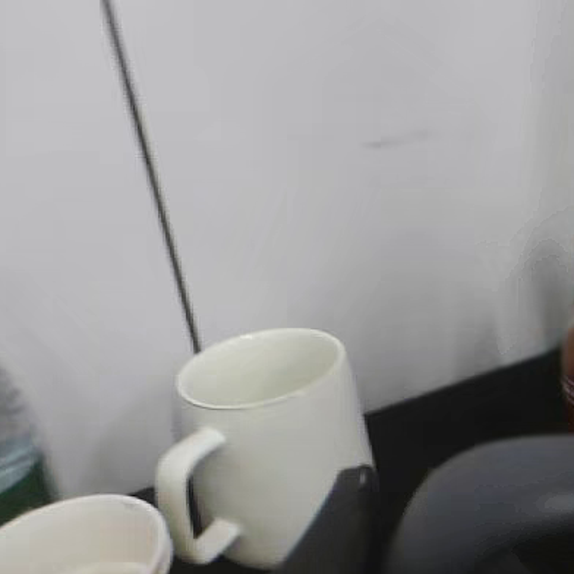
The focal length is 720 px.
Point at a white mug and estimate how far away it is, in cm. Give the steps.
Position in the image: (271, 489)
Edge pixels: (157, 474), (364, 426)
Size in pixels = sqrt((364 - 157)**2 + (474 - 426)**2) = 212 px
Real size ~ 10.1 cm
Distance = focal length * real size / size in pixels = 720 * 10.1 / 212 = 34.3 cm
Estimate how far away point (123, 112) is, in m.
0.36
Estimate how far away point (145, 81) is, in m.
0.36
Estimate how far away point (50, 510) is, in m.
0.27
